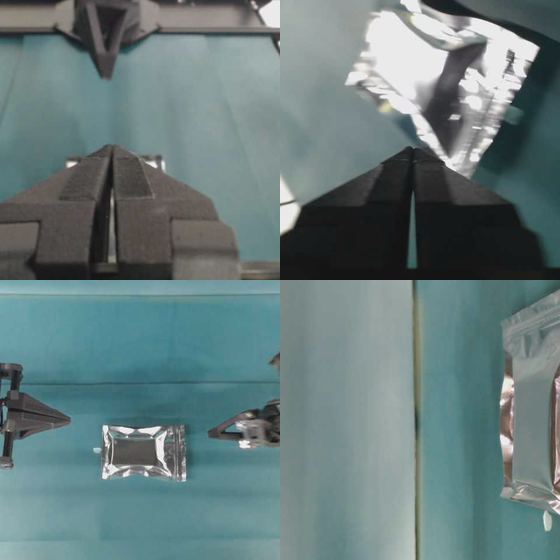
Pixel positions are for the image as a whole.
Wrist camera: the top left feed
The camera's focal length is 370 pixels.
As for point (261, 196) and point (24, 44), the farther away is point (24, 44).
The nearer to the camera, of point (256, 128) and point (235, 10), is point (256, 128).
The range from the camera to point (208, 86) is 60 cm.
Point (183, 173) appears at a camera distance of 45 cm.
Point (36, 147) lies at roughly 46 cm from the camera.
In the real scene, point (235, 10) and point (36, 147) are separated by 57 cm, point to point.
